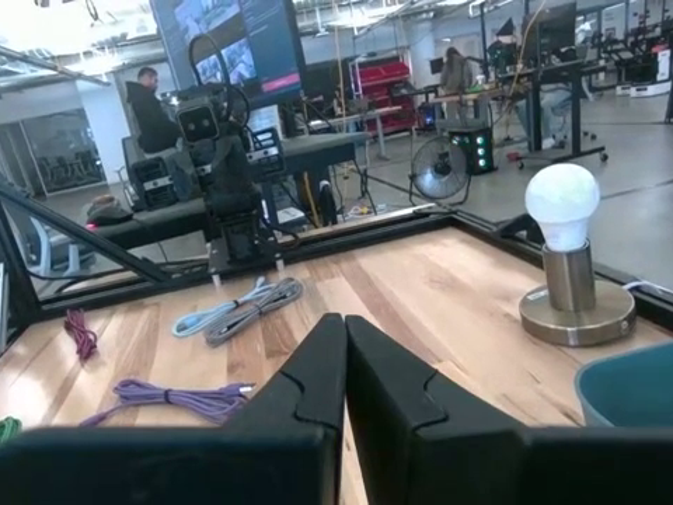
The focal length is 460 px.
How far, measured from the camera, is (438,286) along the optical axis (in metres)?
0.582

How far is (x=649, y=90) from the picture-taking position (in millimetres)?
4929

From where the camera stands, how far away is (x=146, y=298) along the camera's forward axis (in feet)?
2.321

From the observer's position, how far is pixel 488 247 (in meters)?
0.677

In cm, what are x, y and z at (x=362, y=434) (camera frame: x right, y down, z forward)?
(0.5, 3.4, 8.6)

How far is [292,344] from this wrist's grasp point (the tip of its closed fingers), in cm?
40.1

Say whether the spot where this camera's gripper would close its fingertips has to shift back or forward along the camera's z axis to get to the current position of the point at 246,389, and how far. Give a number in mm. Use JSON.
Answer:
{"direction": "forward", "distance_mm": 304}

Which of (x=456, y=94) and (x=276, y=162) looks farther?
(x=456, y=94)

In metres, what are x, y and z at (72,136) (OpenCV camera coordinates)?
(-2.433, -1.066, 3.981)

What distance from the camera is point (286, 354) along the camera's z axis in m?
0.481

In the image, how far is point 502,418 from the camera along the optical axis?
2.42 inches

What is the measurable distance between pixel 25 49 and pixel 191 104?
436.9cm

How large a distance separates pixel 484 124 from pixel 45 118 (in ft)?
13.192

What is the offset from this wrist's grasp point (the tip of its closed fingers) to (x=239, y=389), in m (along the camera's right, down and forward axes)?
(-0.092, 0.107, 0.301)

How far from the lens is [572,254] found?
1.373 feet

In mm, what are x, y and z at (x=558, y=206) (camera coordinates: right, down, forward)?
(189, -39, 403)

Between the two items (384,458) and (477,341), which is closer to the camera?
(384,458)

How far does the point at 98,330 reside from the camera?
616 mm

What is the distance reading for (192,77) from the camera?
4.208 feet

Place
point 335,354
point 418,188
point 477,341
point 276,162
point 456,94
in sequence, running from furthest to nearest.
point 456,94, point 418,188, point 276,162, point 477,341, point 335,354

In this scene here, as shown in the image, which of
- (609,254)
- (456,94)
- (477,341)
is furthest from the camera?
(456,94)

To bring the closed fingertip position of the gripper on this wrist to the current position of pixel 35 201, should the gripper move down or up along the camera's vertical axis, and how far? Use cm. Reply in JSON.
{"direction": "up", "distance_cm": 9.7}

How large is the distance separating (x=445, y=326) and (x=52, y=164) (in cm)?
449.4

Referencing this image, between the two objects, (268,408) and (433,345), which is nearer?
(268,408)

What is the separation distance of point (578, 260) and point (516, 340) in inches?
3.58

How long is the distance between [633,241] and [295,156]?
94.65 inches

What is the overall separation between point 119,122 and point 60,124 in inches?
20.00
